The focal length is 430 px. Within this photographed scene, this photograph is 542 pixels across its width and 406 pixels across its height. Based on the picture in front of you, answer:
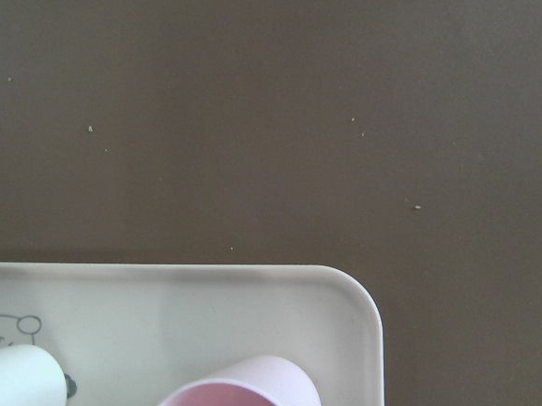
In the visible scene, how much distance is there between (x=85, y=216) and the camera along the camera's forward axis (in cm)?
28.6

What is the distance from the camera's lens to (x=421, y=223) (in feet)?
0.782

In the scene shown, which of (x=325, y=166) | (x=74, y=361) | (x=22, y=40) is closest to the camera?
(x=325, y=166)

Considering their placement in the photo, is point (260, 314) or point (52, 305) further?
point (52, 305)

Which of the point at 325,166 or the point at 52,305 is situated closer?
the point at 325,166

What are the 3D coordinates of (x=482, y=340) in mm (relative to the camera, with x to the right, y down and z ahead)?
(110, 72, 226)

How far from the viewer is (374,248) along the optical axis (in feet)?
0.796

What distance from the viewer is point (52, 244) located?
0.290 metres

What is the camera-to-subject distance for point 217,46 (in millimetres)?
276

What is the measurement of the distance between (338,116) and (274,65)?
5.2 centimetres

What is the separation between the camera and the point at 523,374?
220 millimetres

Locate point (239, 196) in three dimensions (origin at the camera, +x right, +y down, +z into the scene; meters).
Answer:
(-0.019, -0.004, 0.263)

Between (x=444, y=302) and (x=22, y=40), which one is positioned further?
(x=22, y=40)

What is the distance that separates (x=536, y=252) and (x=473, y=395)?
81 mm

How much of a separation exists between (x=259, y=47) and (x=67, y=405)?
258mm

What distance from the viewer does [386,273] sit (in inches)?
9.45

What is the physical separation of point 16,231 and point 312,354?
21.7 centimetres

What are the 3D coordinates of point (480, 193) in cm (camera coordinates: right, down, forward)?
(11.2, -0.5, 23.3)

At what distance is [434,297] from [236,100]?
16.2cm

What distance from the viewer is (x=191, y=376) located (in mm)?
258

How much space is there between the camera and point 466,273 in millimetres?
231

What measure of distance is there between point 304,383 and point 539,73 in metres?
0.207

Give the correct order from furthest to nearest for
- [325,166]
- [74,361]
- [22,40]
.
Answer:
[22,40] → [74,361] → [325,166]
